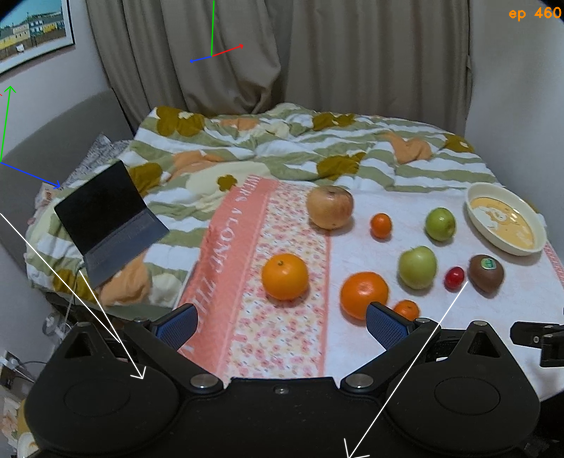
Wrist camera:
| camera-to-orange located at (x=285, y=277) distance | 0.302 meters |
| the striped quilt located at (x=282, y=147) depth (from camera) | 0.966 meters |
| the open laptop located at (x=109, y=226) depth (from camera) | 0.758 meters |
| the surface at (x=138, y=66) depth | 1.111 meters |
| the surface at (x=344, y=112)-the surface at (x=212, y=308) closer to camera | The surface at (x=212, y=308) |
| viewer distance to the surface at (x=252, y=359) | 0.275 meters |
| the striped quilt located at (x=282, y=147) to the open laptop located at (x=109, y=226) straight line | 0.697 meters |
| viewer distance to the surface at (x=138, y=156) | 0.967 meters |
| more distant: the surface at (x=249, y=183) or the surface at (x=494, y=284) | The surface at (x=249, y=183) |
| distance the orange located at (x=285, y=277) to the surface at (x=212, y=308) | 0.104 meters |
